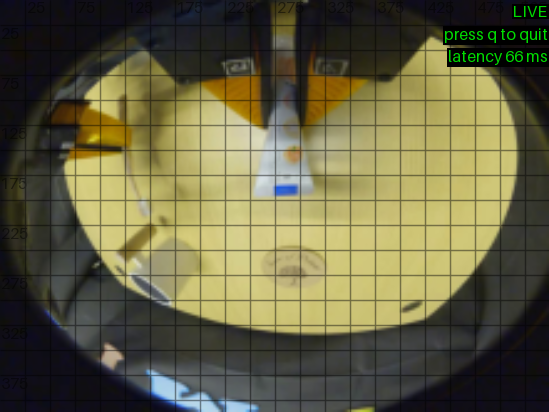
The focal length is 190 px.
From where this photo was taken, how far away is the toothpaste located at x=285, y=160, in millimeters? 113
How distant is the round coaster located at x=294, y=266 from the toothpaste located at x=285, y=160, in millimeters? 222
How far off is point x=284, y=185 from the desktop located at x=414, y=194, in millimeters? 187
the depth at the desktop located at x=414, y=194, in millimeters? 185
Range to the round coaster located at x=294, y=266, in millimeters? 280
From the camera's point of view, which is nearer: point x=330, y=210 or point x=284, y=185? point x=284, y=185
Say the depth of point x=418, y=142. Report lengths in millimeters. 153
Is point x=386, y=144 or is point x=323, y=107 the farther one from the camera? point x=386, y=144
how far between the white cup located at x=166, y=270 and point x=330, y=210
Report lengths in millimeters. 258
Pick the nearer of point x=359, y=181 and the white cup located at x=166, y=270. point x=359, y=181
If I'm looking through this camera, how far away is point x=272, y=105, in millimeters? 116
